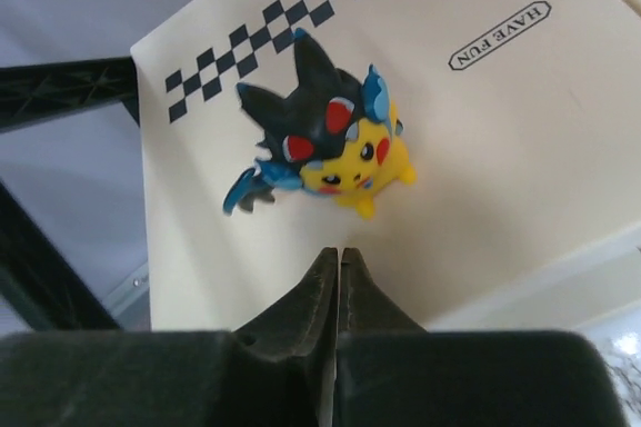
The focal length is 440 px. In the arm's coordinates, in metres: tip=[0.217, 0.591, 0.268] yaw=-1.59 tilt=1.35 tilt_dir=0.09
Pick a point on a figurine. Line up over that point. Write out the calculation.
Figurine: at (334, 142)
Where the gripper would land: (354, 266)
Gap right in the image: about 0.018 m (as if seen from straight overhead; perspective puts the point's pixel left of the landing spot)
Gap up in the image: about 0.020 m
Image right, in the arm's axes = (cos(yaw), sin(yaw)) = (cos(-1.59), sin(-1.59)) = (-0.019, -1.000)
Image up, in the arm's axes = (-sin(yaw), cos(yaw)) = (1.000, -0.019)
Move = gap right * image right + gap up * image up = 0.018 * (-0.019, -1.000) + 0.020 * (1.000, -0.019) = (0.020, -0.018) m
Goal = tip + move = (0.217, 0.591) + (0.020, -0.018) = (0.237, 0.573) m
Distance to move = sqrt(0.020^2 + (-0.018)^2) = 0.027 m
Already lined up (within 0.02 m)? 0.027 >= 0.02, so no
